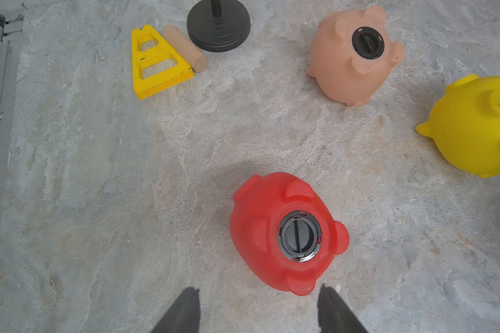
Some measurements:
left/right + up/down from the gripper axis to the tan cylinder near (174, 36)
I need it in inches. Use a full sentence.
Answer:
Aligning the claw with the tan cylinder near (174, 36) in gripper coordinates takes 5.5 in to the left and 2.8 in up.
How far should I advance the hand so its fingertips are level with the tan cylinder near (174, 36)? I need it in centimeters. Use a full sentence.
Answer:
The axial distance from the jaws to the tan cylinder near (174, 36) is 38.1 cm.
